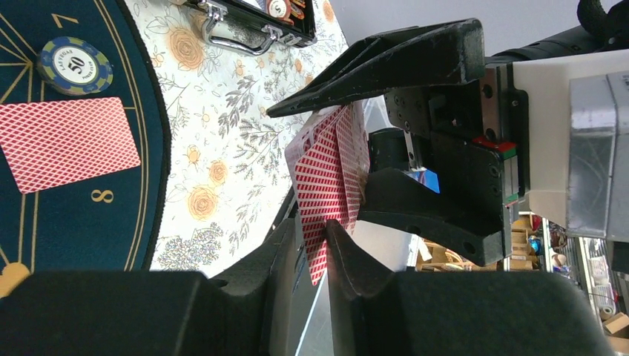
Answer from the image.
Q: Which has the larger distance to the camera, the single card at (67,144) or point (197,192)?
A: Point (197,192)
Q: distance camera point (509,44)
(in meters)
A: About 0.640 meters
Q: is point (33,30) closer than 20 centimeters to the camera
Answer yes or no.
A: No
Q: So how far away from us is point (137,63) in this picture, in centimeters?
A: About 29.8 centimeters
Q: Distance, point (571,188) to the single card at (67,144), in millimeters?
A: About 314 millimeters
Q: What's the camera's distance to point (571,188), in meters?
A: About 0.093 meters
